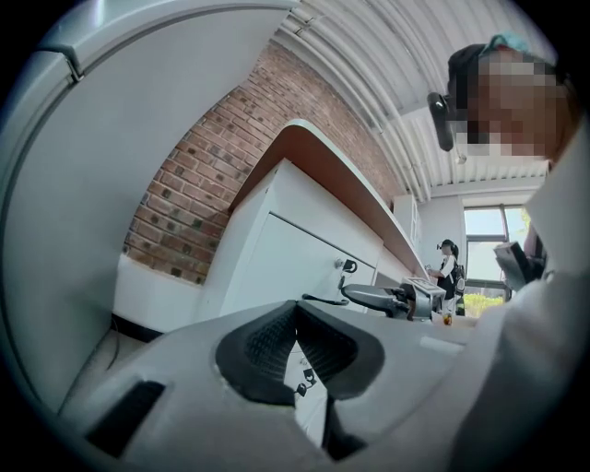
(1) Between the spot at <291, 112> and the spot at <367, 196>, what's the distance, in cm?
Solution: 103.8 centimetres.
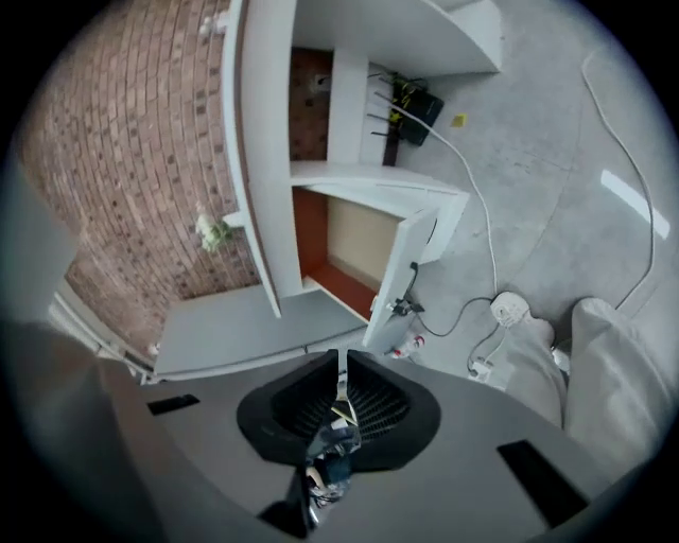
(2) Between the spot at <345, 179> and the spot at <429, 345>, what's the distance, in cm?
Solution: 100.6 centimetres.
